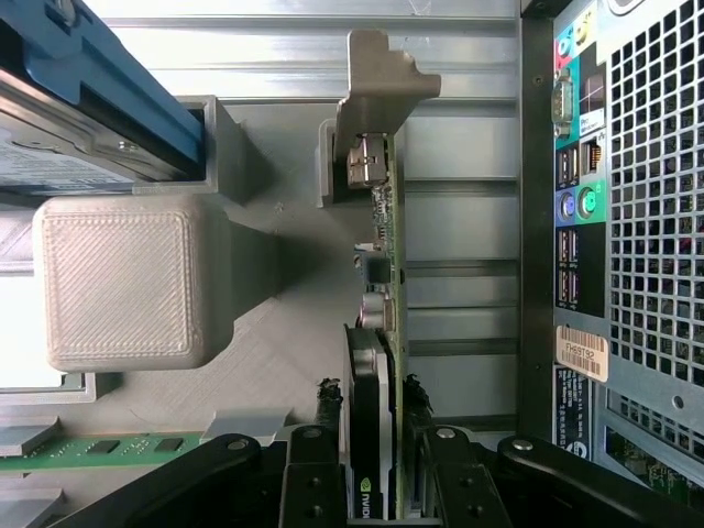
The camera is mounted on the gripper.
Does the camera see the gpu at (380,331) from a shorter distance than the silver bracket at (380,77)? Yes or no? No.
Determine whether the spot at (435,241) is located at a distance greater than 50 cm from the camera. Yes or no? No.
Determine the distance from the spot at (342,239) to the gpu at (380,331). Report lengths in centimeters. That's roughly 7.6 cm.
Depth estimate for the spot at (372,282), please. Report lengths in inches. Close to 5.5 in.
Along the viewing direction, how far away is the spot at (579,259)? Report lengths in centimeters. 17.9 cm, roughly.
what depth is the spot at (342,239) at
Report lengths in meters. About 0.211 m.
